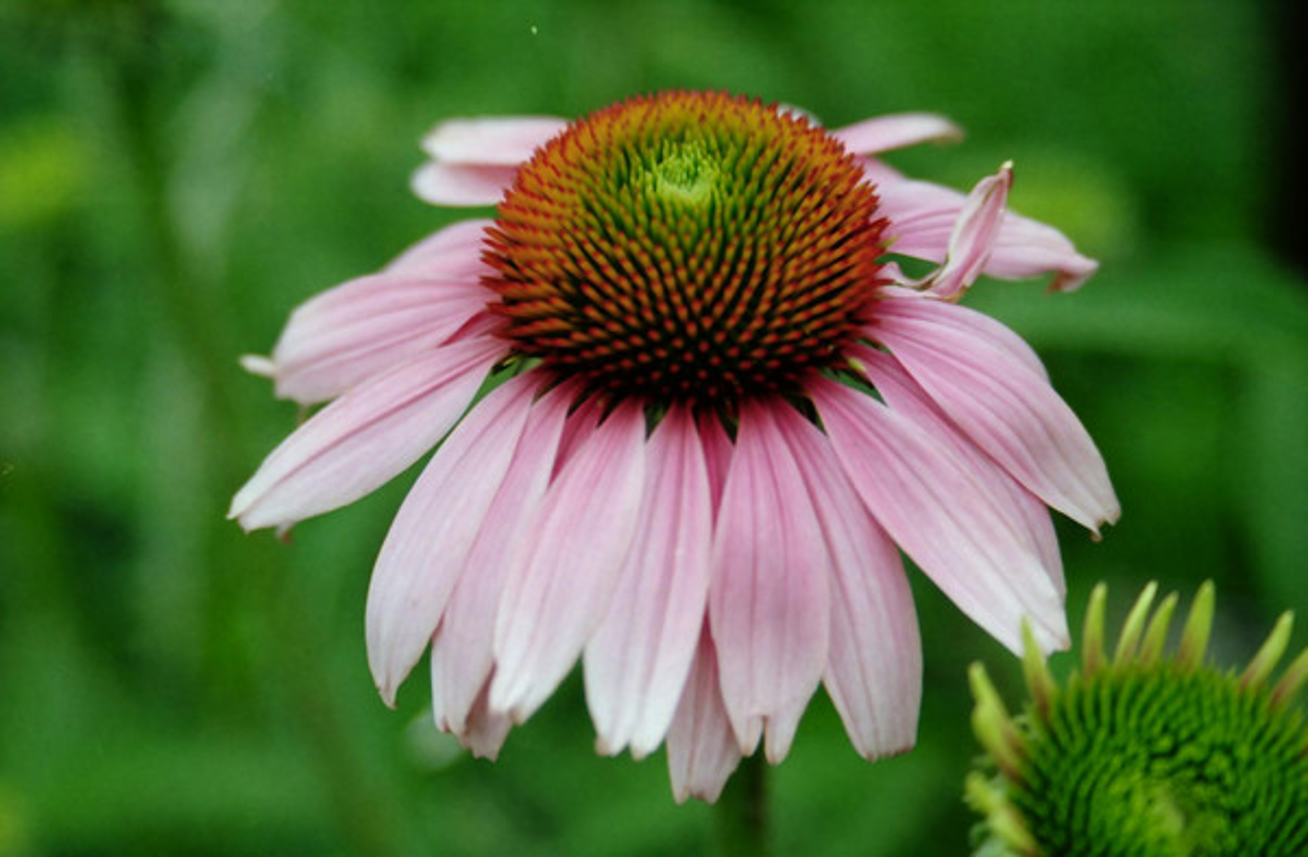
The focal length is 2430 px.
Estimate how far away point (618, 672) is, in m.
0.199
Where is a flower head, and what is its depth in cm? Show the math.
Pixel: (689, 426)
Opposite edges: (258, 472), (1075, 419)
Size in pixels = √((1075 − 258)² + (472 − 419)²) = 819 px
Physical size ≈ 7.4 cm
Distance from the camera = focal length × physical size / size in pixels = 2430 × 7.4 / 819 = 22.0 cm
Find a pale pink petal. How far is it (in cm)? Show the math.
Pixel: (766, 587)
Opposite edges: (761, 404), (774, 762)
Size in pixels = √((774 − 761)² + (762 − 404)²) = 358 px
Physical size ≈ 3.0 cm
Distance from the camera = focal length × physical size / size in pixels = 2430 × 3.0 / 358 = 20.4 cm
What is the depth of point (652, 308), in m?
0.225
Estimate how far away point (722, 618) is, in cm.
20.3
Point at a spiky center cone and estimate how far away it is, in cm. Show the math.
Pixel: (687, 249)
Opposite edges: (487, 258), (879, 236)
Size in pixels = √((879 − 487)² + (258 − 236)²) = 393 px
Physical size ≈ 3.7 cm
Distance from the camera = focal length × physical size / size in pixels = 2430 × 3.7 / 393 = 22.9 cm
